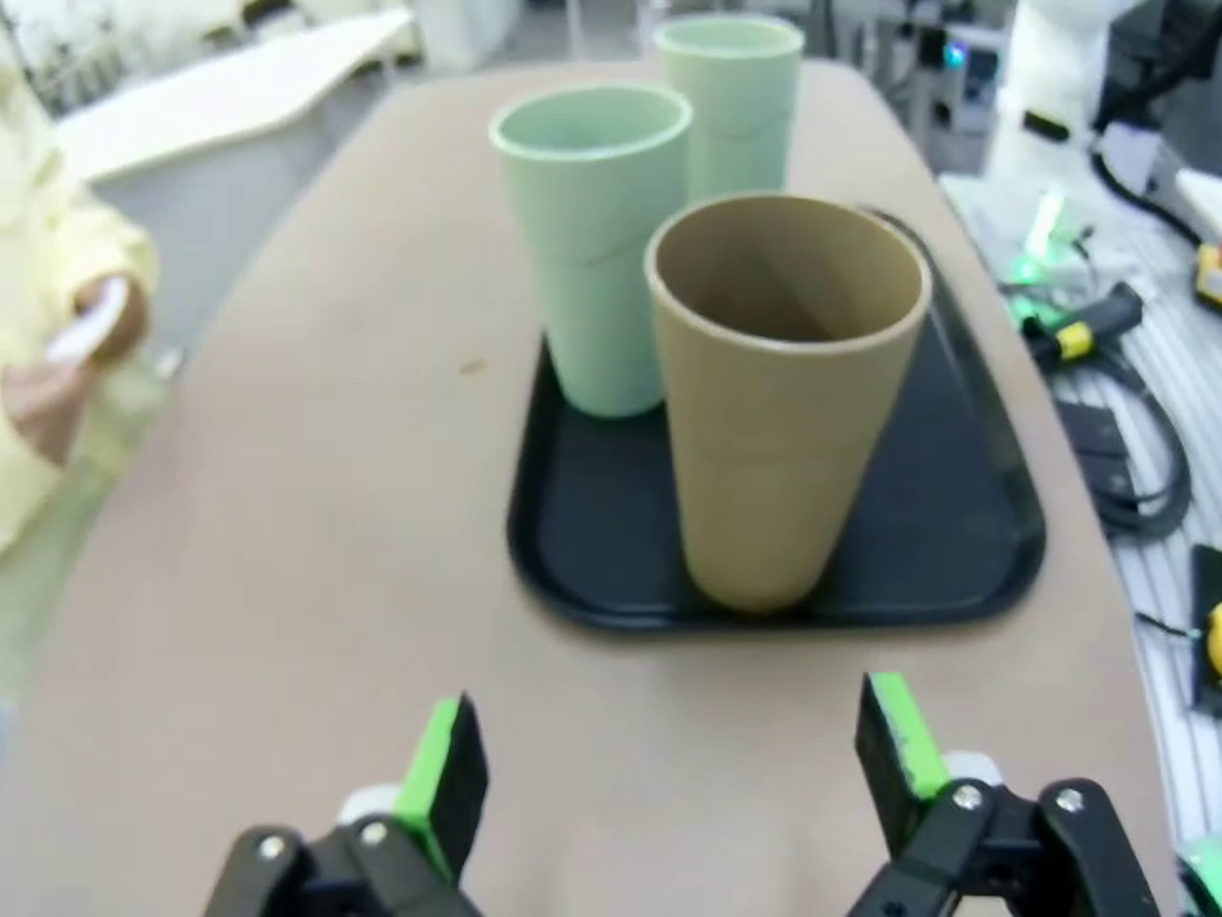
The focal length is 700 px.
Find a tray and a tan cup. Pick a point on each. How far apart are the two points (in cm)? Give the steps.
Tray: pixel (944, 533), depth ≈ 31.4 cm
Tan cup: pixel (791, 300), depth ≈ 24.6 cm
Offset across the image ≈ 13.4 cm
Depth offset = 31.4 - 24.6 = 6.8 cm
Total distance = sqrt(offset across the image^2 + depth offset^2) = sqrt(13.4^2 + 6.8^2) = 15.0 cm
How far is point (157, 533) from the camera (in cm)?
36.0
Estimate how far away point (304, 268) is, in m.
0.524
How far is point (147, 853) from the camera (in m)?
0.238
